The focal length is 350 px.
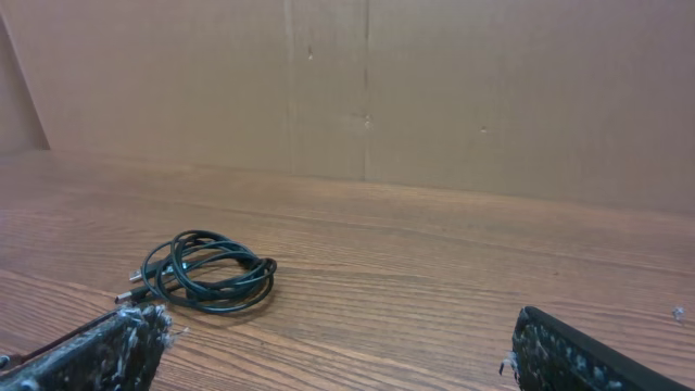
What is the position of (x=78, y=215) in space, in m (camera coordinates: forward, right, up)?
(0.557, -0.424, -0.035)

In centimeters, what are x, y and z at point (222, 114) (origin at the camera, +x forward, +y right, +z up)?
(69.1, -24.0, 15.5)

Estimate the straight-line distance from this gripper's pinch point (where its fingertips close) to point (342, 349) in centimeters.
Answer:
23.9

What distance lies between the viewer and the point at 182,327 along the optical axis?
1.110 feet

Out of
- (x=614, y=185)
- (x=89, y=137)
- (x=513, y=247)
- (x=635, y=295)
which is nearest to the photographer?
(x=635, y=295)

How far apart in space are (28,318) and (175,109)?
471 millimetres

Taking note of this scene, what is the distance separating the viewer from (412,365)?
29.4cm

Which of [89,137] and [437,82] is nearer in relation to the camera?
[437,82]

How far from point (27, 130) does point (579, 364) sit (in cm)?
118.7

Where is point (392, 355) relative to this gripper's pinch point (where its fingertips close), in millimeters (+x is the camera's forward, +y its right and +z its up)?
(209, 42, -105)

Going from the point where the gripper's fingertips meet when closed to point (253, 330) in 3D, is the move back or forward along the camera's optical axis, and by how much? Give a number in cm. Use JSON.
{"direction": "forward", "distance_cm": 23.9}

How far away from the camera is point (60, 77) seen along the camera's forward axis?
30.59 inches

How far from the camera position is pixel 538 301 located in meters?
0.359

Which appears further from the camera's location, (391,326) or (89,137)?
(89,137)

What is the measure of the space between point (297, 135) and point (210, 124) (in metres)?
0.189

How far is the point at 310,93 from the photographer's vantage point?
2.037 ft

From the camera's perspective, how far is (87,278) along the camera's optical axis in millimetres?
411

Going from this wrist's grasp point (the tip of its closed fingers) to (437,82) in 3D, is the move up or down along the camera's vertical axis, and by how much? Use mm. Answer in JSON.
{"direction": "up", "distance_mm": 210}

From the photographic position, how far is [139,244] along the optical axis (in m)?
0.475

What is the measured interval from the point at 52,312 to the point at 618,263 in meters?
0.630

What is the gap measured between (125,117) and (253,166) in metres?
0.319

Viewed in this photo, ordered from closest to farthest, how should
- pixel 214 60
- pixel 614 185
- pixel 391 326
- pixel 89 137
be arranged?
1. pixel 391 326
2. pixel 614 185
3. pixel 214 60
4. pixel 89 137

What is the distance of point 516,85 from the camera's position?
20.53 inches

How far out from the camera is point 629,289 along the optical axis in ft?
1.219

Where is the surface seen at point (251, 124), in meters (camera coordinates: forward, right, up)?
(0.678, -0.179, 0.134)

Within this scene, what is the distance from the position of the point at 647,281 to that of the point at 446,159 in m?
0.307

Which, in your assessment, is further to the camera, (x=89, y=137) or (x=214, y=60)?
(x=89, y=137)
